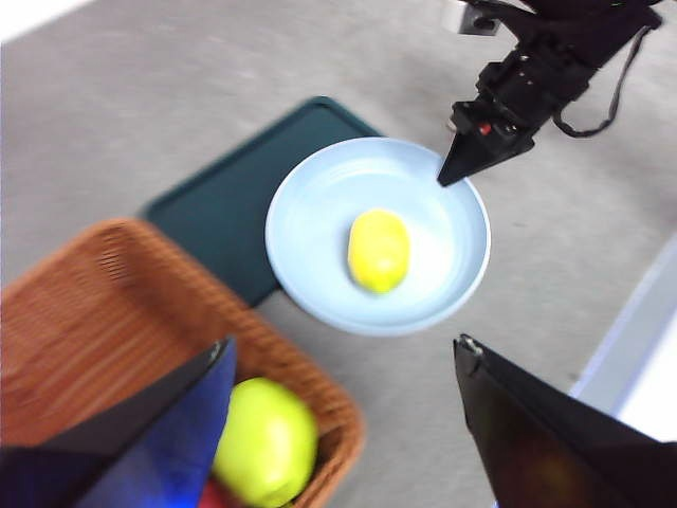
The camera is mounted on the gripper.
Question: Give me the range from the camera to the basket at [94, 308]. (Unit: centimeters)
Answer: 43.4 cm

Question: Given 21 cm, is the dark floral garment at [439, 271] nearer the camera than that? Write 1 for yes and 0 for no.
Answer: Can't see any dark floral garment

